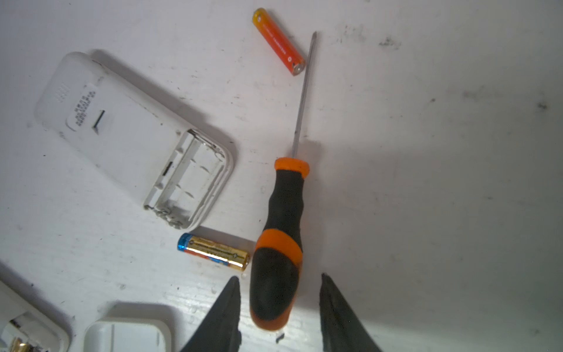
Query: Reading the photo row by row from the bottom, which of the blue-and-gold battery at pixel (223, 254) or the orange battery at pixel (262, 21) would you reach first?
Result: the blue-and-gold battery
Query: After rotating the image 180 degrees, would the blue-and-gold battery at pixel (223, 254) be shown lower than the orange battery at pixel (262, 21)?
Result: no
